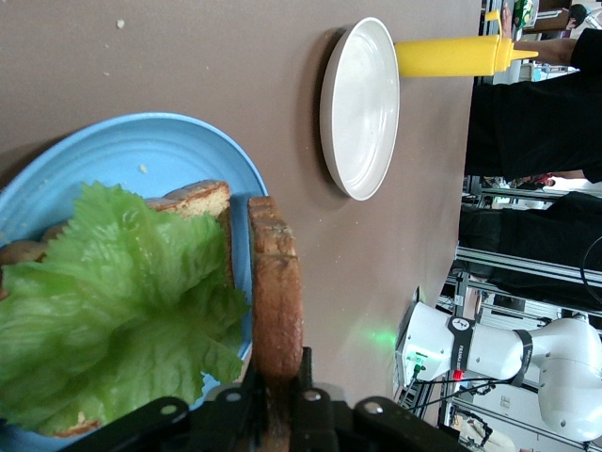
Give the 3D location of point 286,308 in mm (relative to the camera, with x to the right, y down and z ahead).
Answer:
(-6, 28, 133)

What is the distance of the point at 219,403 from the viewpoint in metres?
0.11

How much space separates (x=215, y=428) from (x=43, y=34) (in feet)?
0.60

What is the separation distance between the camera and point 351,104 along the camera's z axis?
1.402 ft

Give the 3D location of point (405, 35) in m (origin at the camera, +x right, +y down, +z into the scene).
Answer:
(0.160, -0.306, 0.568)

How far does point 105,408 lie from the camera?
0.18m

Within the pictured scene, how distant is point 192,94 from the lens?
24.0 centimetres

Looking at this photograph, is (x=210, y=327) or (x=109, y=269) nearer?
(x=109, y=269)

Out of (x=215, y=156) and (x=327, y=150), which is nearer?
(x=215, y=156)

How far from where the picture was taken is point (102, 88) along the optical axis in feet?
0.62

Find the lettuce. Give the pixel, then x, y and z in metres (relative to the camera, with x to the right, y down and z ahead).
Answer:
(114, 301), at (-0.090, 0.034, 0.172)

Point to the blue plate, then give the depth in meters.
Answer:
(133, 152), 0.201 meters

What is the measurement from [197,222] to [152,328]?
6.1 cm

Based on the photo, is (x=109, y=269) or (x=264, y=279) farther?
(x=109, y=269)

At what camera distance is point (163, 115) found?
0.663ft

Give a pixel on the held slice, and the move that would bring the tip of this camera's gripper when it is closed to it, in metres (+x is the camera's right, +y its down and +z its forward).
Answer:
(275,293), offset (0.000, -0.039, -0.030)

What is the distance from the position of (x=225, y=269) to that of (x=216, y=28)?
16.5 cm

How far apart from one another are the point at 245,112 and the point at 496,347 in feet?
2.59

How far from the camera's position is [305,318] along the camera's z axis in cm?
42.9

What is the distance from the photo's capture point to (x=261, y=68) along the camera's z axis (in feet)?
0.97
